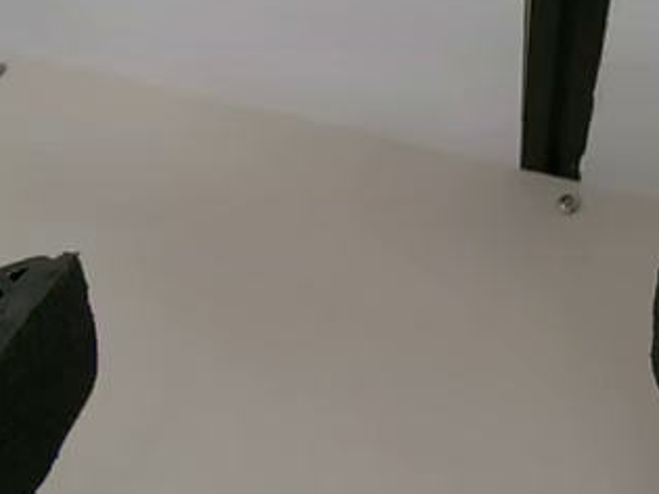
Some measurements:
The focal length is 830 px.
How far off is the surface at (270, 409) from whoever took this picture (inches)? It's 18.5 in away.
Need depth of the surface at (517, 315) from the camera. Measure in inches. That's 18.6 in.
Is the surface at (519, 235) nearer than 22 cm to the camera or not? No
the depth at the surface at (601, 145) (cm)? Looks like 47.2 cm.
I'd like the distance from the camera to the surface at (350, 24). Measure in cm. Somewhere near 46.9 cm.
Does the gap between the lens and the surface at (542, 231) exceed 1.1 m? No
